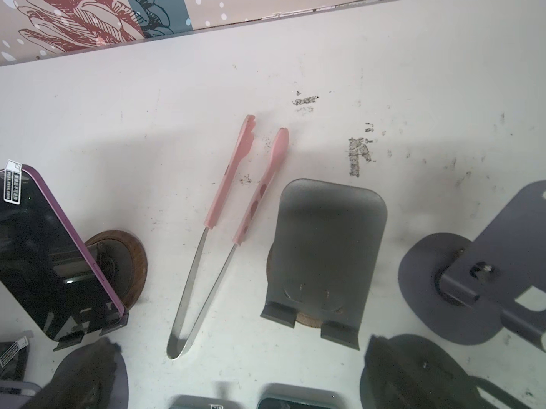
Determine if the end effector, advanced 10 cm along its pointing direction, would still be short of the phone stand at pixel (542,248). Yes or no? No
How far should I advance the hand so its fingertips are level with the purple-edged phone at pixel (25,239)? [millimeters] 104
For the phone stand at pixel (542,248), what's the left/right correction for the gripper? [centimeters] right by 17.2
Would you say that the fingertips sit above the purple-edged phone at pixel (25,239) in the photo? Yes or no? No
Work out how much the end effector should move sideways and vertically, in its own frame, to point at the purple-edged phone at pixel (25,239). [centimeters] left by 16.4 / down by 2.4
